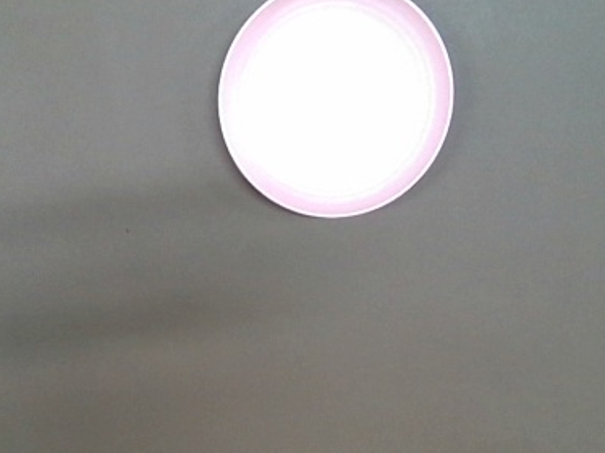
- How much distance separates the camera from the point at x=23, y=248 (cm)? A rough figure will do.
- The depth is 57 centimeters.
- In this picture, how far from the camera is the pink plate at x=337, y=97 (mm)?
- Roughly 549 millimeters.
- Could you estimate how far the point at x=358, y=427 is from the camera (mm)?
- It's roughly 618 millimeters from the lens.
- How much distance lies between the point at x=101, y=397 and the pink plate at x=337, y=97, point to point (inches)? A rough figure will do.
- My estimate is 14 inches.
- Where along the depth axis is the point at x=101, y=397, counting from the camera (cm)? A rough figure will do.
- Somewhere near 60 centimeters.
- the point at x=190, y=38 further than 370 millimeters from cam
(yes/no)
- Yes.
